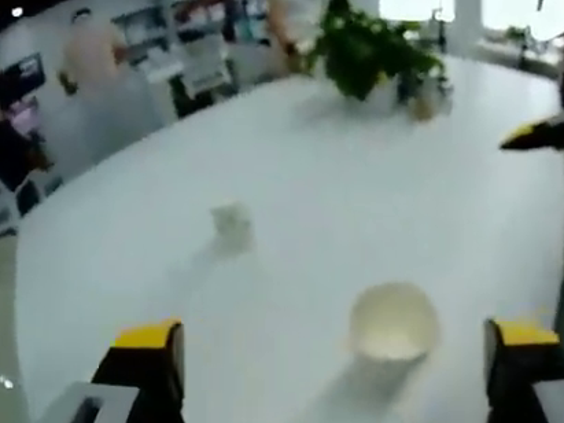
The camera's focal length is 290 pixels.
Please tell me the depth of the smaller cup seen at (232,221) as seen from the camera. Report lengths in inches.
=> 16.3 in.
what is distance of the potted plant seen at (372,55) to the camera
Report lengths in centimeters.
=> 62.3 cm.
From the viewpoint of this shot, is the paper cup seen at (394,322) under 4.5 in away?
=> No.
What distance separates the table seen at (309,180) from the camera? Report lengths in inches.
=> 22.2 in.
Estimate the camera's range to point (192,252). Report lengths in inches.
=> 18.2 in.
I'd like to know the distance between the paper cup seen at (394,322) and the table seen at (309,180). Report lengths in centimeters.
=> 39.5 cm.
